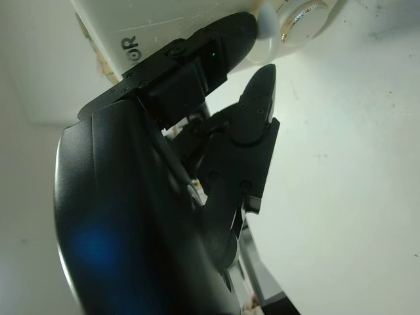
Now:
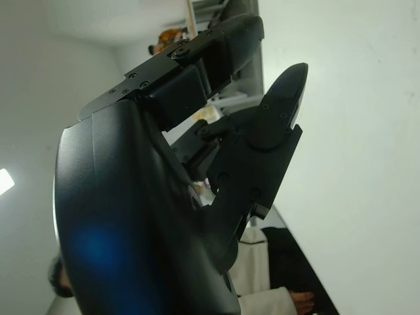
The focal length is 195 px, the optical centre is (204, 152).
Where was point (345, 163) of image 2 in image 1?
[273, 219]
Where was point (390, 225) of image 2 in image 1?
[329, 279]
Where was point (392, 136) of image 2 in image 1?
[290, 193]
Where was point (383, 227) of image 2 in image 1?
[325, 282]
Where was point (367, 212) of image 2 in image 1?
[308, 267]
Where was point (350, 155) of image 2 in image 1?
[273, 212]
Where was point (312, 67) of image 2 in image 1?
hidden
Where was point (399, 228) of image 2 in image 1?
[337, 282]
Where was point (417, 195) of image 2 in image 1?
[333, 248]
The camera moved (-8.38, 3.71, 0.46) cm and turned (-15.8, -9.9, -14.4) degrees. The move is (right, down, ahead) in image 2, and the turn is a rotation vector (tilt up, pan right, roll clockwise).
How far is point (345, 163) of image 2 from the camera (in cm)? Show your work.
Match in image 1: (273, 219)
Lens distortion: small
With the camera's turn undone = (273, 219) rotated by (15.8, 9.9, 14.4) degrees = (294, 185)
Shift in x = 294 - 345 = -51 px
Pixels from centre = 294 - 204 = 90 px
Depth = (focal length * move right - pixels from centre * move ahead) / shift = (195 * (-8.38) - 90 * 0.46) / (-51) = (-1634.1 - 41.4) / (-51) = -1675.5 / (-51) = 32.9 cm
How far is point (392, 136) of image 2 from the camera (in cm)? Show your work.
Match in image 1: (290, 193)
Lens distortion: small
With the camera's turn undone = (290, 193) rotated by (15.8, 9.9, 14.4) degrees = (322, 166)
Shift in x = 322 - 392 = -70 px
Pixels from centre = 322 - 204 = 118 px
Depth = (focal length * move right - pixels from centre * move ahead) / shift = (195 * (-8.38) - 118 * 0.46) / (-70) = (-1634.1 - 54.28) / (-70) = -1688.38 / (-70) = 24.1 cm
